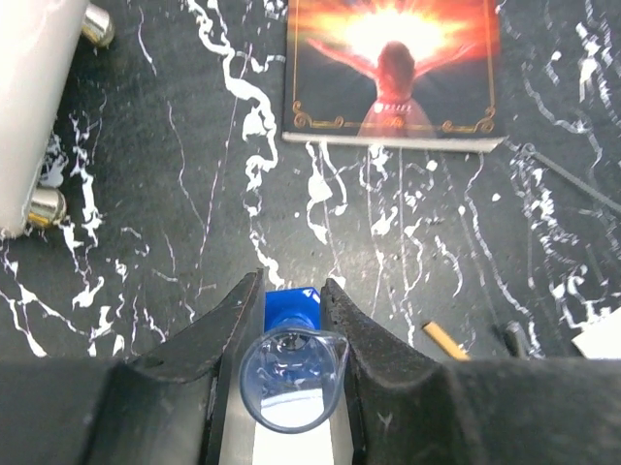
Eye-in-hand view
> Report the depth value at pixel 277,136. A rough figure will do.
28 centimeters.
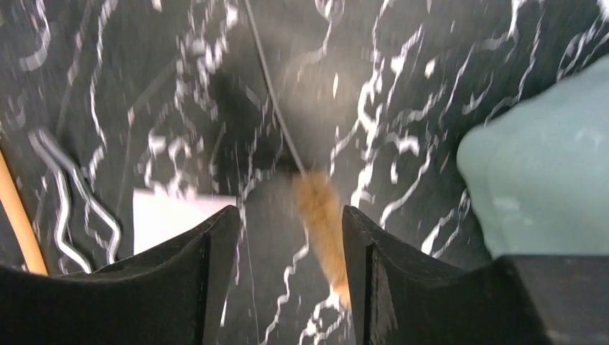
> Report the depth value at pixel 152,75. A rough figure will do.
17 centimeters.
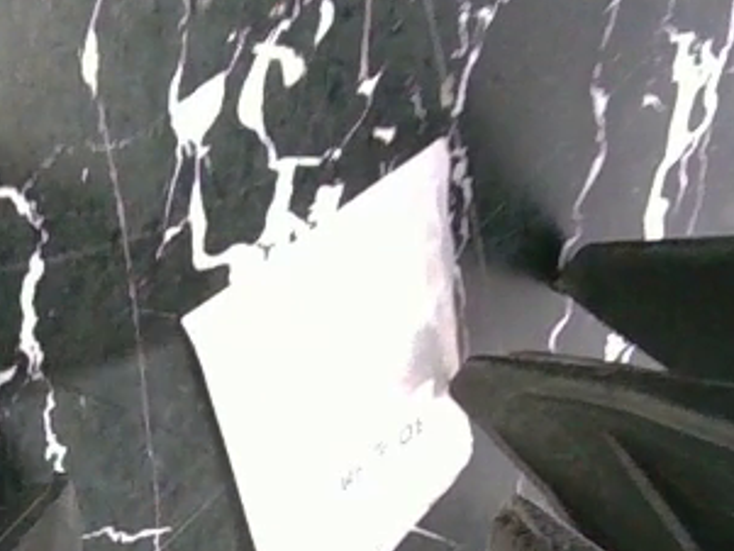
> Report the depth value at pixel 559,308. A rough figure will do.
25 centimeters.
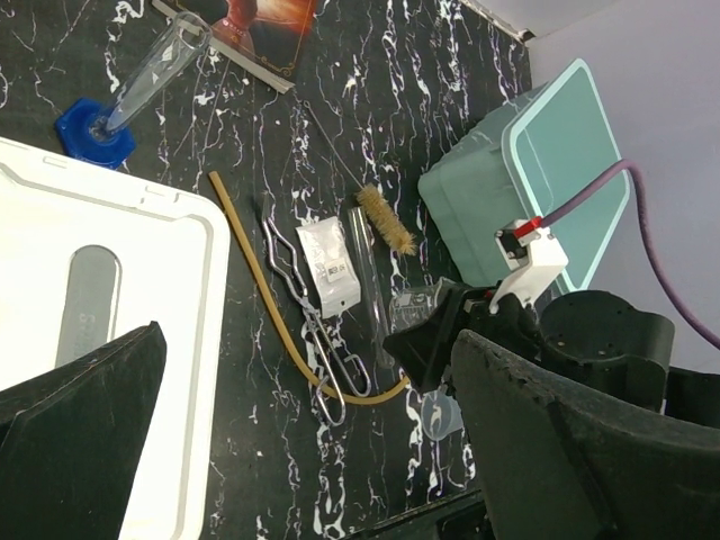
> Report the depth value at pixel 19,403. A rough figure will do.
8 centimeters.
